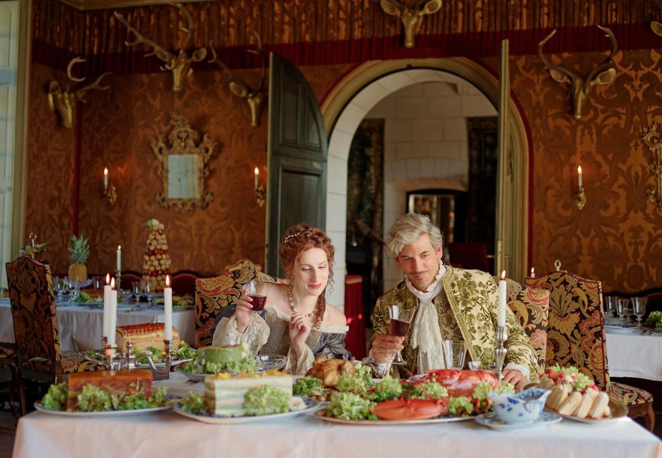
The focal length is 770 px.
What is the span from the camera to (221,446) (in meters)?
1.83

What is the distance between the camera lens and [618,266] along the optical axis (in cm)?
642

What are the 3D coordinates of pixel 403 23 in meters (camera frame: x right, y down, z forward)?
(0.64, -1.80, 6.77)

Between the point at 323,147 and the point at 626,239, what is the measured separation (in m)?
2.73

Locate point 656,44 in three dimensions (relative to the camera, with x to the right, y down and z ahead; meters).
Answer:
(2.64, -1.50, 6.29)

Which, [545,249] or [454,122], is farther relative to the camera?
[454,122]

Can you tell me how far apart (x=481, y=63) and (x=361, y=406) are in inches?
209

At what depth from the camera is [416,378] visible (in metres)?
2.23

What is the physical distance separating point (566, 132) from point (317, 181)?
2.21m

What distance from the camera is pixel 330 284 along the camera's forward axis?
3.24 metres

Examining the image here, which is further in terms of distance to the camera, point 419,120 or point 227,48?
point 419,120

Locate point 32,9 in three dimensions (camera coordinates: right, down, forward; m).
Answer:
(-2.77, -2.04, 7.18)

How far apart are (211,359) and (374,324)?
103cm

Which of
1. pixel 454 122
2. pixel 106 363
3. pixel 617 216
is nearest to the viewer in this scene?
pixel 106 363

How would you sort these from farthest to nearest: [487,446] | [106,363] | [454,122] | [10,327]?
1. [454,122]
2. [10,327]
3. [106,363]
4. [487,446]

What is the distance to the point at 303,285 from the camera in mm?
2984

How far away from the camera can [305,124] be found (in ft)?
22.4

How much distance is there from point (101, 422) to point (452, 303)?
1.53 m

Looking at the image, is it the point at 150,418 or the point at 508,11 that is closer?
the point at 150,418

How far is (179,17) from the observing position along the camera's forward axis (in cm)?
758

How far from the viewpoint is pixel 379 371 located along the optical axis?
2514 mm

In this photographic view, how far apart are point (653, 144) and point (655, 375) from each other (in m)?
2.70

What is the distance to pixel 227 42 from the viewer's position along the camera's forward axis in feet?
24.4
